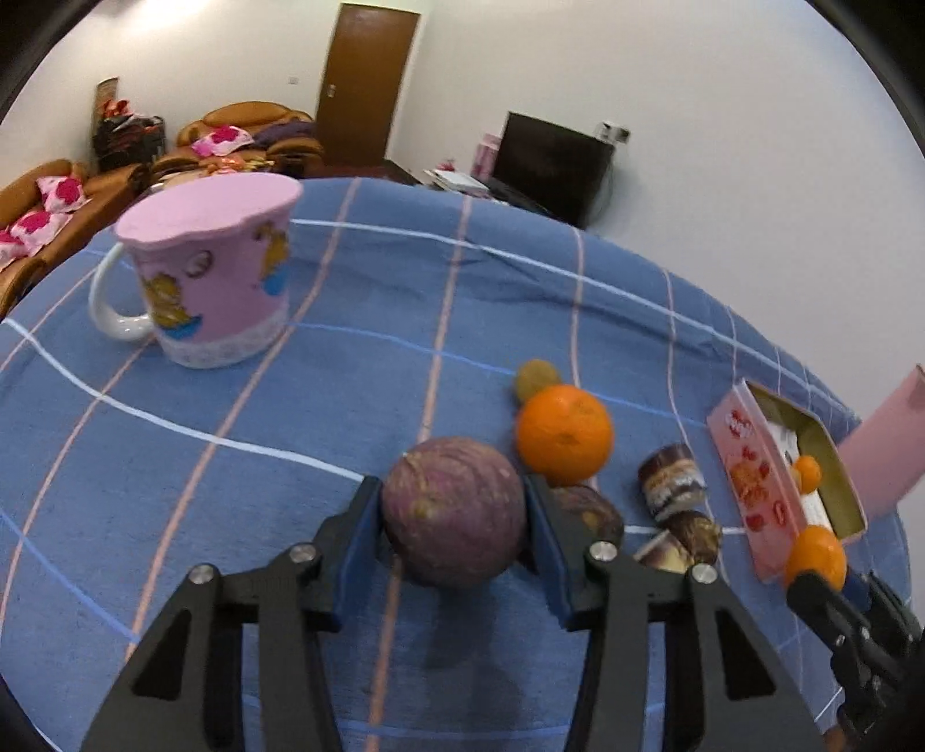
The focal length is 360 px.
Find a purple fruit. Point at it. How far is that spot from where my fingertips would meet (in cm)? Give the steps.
Where the fingertips would meet: at (451, 488), depth: about 13.1 cm
Purple fruit: at (454, 512), depth: about 8.9 cm
Forward = object depth - fingertip depth = 8.9 - 13.1 = -4.2 cm
Right of the fingertips: about 0.1 cm
Down from the fingertips: about -0.4 cm
Straight-line distance = sqrt(forward^2 + right^2 + down^2) = sqrt((-4.2)^2 + 0.1^2 + (-0.4)^2) = 4.2 cm
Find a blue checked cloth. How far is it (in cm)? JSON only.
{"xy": [554, 301], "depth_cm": 23.6}
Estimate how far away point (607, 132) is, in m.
1.158
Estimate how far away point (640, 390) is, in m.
0.227
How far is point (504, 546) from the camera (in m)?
0.092
